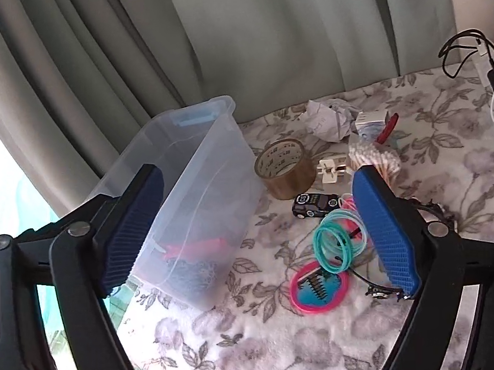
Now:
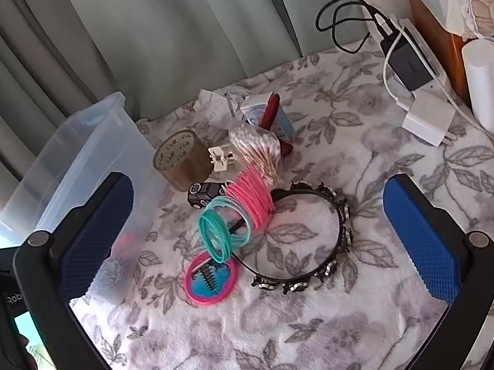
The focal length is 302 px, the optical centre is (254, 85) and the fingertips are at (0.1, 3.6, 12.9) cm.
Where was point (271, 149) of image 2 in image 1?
[392, 166]
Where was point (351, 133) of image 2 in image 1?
[454, 154]
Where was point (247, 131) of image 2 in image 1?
[367, 147]
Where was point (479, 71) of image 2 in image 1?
out of view
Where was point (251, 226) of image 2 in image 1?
[368, 238]
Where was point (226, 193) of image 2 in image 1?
[345, 206]
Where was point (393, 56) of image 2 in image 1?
out of view
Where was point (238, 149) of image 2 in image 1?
[356, 164]
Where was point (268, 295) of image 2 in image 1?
[379, 303]
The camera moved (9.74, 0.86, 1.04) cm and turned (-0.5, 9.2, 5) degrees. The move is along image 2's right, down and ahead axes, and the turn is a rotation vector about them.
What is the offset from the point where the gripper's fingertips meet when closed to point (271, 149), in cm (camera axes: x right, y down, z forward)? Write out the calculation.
Match in image 1: (392, 166)
Lens distortion: too large to triangulate
Depth by eye ~ 33.2 cm
Right of the camera ~ 1.9 cm
Down from the camera ~ 7.2 cm
Offset = (right, down, depth) - fingertips = (1.9, 7.2, 33.2) - (0.1, 3.6, 12.9) = (1.8, 3.6, 20.3) cm
Would closing now pinch that exact spot? no
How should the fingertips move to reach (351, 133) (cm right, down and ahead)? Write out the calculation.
Match in image 1: (454, 154)
Lens distortion: too large to triangulate
Depth by eye ~ 36.6 cm
Right of the camera ~ 12.3 cm
Down from the camera ~ 6.1 cm
Offset = (right, down, depth) - fingertips = (12.3, 6.1, 36.6) - (0.1, 3.6, 12.9) = (12.2, 2.5, 23.7) cm
Would closing now pinch that exact spot? no
